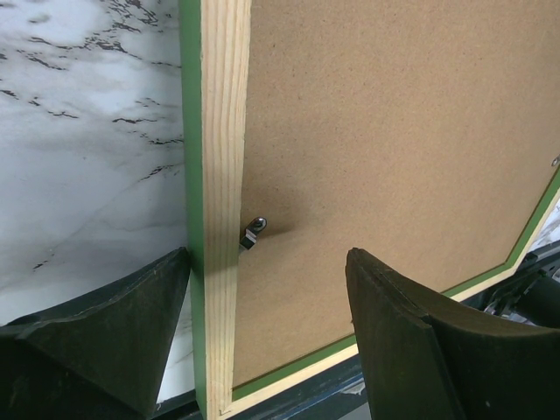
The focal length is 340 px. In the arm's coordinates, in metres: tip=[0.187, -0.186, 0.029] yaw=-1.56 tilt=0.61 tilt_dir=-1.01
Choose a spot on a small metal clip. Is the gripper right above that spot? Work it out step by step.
Small metal clip: pixel (257, 225)
Where the gripper would land: (255, 243)
Offset right in the picture ≈ 0.001 m
Offset up in the picture ≈ 0.010 m
Picture right, in the arm's axes = (cos(yaw), sin(yaw)) = (cos(-1.56), sin(-1.56)) = (0.011, -1.000)
Picture up, in the arm's axes = (-sin(yaw), cos(yaw)) = (1.000, 0.011)
Move = offset right · picture right + offset up · picture up = 0.001 · (0.011, -1.000) + 0.010 · (1.000, 0.011) = (0.010, -0.001) m
Goal = tip + move = (0.187, -0.186) + (0.010, -0.001) = (0.197, -0.187) m
Length of the move = √(0.010² + (-0.001)²) = 0.010 m
Lined up (within 0.02 m)? 0.010 < 0.02, so yes
